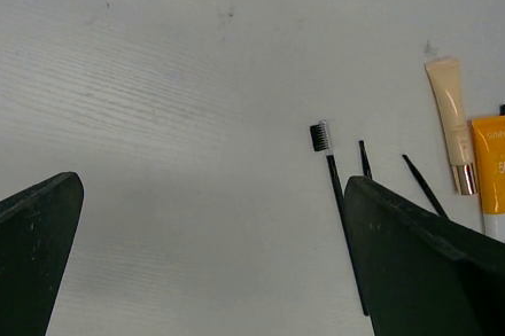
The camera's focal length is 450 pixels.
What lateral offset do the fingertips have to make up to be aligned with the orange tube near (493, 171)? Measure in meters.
It comes to 0.246 m right.
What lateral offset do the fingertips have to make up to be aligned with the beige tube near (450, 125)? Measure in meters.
It comes to 0.206 m right.
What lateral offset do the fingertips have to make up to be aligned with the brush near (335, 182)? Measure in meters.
It comes to 0.094 m right.
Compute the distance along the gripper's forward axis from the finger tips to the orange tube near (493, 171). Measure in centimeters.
The orange tube near (493, 171) is 15.1 cm ahead.
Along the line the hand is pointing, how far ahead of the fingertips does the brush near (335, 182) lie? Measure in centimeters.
Roughly 12.6 cm ahead of the tips.
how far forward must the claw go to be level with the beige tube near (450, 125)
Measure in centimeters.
About 18.3 cm along the axis.
